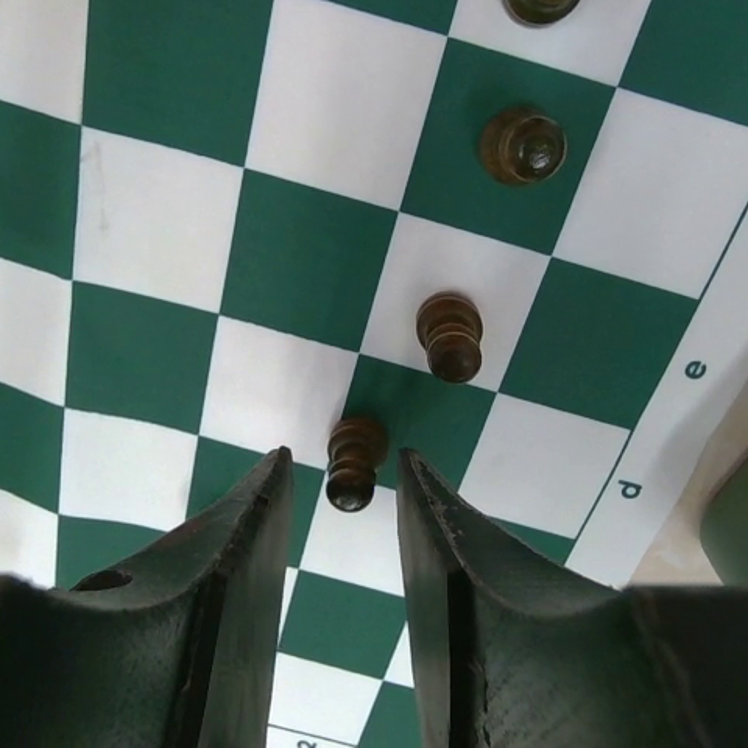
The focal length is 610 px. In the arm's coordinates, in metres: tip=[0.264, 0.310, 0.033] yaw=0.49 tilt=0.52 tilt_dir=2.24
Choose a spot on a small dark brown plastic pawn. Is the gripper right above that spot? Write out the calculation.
Small dark brown plastic pawn: at (357, 443)
Going straight down, the gripper lands at: (344, 461)
Offset right in the picture ≈ 0.003 m
Offset up in the picture ≈ 0.002 m
Picture right, in the arm's axes = (cos(yaw), sin(yaw)) = (cos(0.49), sin(0.49)) = (0.882, 0.471)
Picture up, in the arm's axes = (-sin(yaw), cos(yaw)) = (-0.471, 0.882)
Move = offset right * picture right + offset up * picture up = 0.003 * (0.882, 0.471) + 0.002 * (-0.471, 0.882) = (0.002, 0.003) m
Target = tip + move = (0.264, 0.310) + (0.002, 0.003) = (0.266, 0.313) m
Length of the move = sqrt(0.002^2 + 0.003^2) = 0.004 m
Lined up (within 0.02 m)? 0.004 < 0.02, so yes
